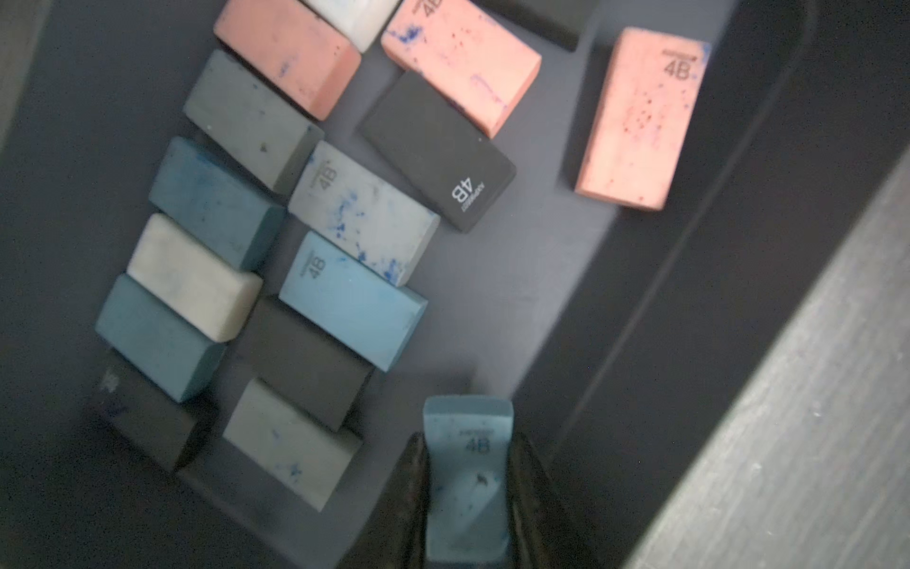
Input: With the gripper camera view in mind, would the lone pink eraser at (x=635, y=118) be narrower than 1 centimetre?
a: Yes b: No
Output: b
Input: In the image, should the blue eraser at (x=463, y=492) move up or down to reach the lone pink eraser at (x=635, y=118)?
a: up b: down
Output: a
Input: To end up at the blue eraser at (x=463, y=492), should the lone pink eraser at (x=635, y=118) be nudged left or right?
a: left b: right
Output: a
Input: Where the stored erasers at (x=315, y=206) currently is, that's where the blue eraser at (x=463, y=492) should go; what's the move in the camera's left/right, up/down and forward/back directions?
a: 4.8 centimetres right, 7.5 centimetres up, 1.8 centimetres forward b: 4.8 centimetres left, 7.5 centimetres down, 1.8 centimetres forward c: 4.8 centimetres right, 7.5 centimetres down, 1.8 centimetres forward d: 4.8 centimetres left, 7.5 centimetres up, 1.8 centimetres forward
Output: d
